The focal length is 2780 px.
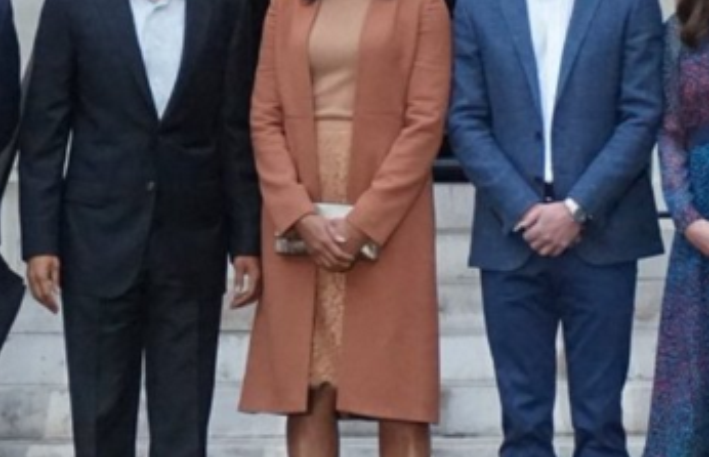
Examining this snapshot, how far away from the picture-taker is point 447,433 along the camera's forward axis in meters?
8.11

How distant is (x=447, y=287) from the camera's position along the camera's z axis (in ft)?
28.5

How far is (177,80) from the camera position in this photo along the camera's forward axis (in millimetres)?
6780

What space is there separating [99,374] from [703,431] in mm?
1478

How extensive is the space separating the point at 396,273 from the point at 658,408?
728 millimetres

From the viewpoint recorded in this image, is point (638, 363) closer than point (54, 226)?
No

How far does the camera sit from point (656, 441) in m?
6.77

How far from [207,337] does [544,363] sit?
837 mm

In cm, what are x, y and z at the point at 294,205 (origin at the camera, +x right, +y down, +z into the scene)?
(-14, -5, 660)

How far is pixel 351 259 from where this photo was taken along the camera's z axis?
21.8 feet

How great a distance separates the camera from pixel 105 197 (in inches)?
266

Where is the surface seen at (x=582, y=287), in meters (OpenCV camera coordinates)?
(0.55, 0.14, 6.68)

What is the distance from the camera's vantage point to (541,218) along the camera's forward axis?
6563 millimetres

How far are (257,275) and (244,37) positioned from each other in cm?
60

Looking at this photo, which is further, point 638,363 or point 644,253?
point 638,363

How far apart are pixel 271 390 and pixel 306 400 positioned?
0.32ft

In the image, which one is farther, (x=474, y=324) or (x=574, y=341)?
(x=474, y=324)

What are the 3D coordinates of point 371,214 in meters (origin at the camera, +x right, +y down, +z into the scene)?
(0.04, -0.03, 6.59)

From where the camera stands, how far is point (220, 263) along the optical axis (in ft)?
22.5

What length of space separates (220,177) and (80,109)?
1.25ft

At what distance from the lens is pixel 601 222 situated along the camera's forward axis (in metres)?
6.67
